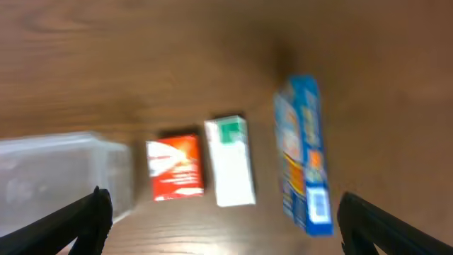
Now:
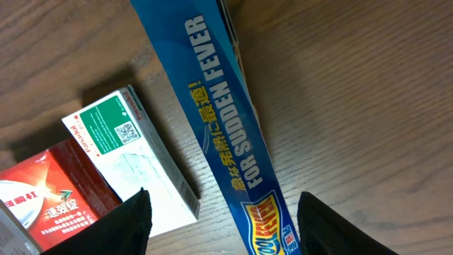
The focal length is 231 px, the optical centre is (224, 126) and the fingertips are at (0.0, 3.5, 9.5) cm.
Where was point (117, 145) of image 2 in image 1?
[229, 142]
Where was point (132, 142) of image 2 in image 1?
[237, 143]
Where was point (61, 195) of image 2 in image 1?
[189, 160]
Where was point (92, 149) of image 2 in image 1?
[214, 140]
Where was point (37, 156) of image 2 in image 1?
[188, 136]
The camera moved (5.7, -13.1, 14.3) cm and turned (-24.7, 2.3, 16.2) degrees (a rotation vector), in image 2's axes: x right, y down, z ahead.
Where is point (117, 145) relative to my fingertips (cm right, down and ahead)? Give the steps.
Same point in image 1: (229, 142)
Lens distortion: small
With the camera's turn undone = (229, 142) rotated by (24.7, -2.3, -16.2) degrees = (209, 39)
Disparity in y = 39 − 145 = -106 px
Pixels from centre = 39 − 126 = -87 px
Depth = (focal length × move down − pixels from centre × move ahead) / disparity = (231 × (-13.1) − (-87) × 14.3) / (-106) = (-3026.1 − (-1244.1)) / (-106) = -1782 / (-106) = 16.8 cm
Right of the camera = (x − centre x) × depth / focal length = (117 − 224) × 16.8 / 231 = -7.8 cm
Down from the camera = (y − centre y) × depth / focal length = (145 − 126) × 16.8 / 231 = 1.4 cm
Offset = (right, down, depth) − fingertips = (-7.8, 1.4, 16.8) − (0.0, 3.5, 9.5) = (-7.8, -2.1, 7.3) cm
If I closed now, would that point be between the fingertips? no
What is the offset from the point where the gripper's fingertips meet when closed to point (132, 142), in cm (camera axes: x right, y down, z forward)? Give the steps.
Same point in image 1: (237, 143)
Lens distortion: small
With the camera's turn undone = (237, 143) rotated by (24.7, -2.3, -16.2) degrees = (218, 38)
Disparity in y = 38 − 142 = -104 px
Pixels from centre = 38 − 126 = -88 px
Depth = (focal length × move down − pixels from centre × move ahead) / disparity = (231 × (-13.1) − (-88) × 14.3) / (-104) = (-3026.1 − (-1258.4)) / (-104) = -1767.7 / (-104) = 17.0 cm
Right of the camera = (x − centre x) × depth / focal length = (132 − 224) × 17.0 / 231 = -6.8 cm
Down from the camera = (y − centre y) × depth / focal length = (142 − 126) × 17.0 / 231 = 1.2 cm
Offset = (right, down, depth) − fingertips = (-6.8, 1.2, 17.0) − (0.0, 3.5, 9.5) = (-6.8, -2.3, 7.5) cm
If I closed now, would that point be between the fingertips? no
